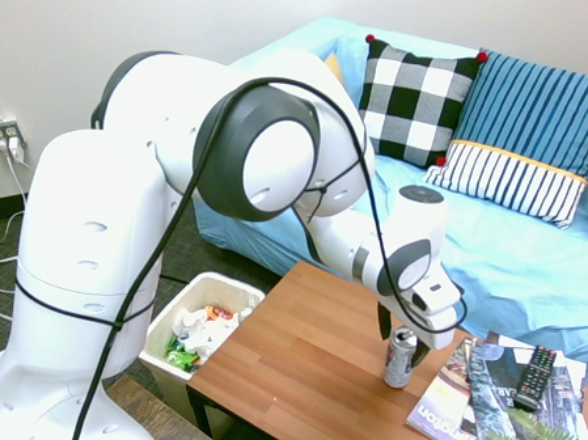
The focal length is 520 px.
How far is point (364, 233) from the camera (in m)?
0.75
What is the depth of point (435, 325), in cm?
82.5
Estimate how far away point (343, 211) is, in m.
0.57
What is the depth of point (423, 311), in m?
0.82
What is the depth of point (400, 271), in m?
0.72
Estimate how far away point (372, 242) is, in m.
0.74
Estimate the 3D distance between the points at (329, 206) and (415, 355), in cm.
46.8
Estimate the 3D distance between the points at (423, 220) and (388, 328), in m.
0.31
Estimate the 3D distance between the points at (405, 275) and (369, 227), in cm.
8.8
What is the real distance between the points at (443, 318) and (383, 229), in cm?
19.0
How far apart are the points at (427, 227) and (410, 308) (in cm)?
17.9
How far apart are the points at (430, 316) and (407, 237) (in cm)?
15.5
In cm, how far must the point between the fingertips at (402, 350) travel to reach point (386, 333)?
4.4
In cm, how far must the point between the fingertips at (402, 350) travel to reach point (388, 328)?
5.0
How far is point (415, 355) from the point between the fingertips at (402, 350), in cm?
6.1
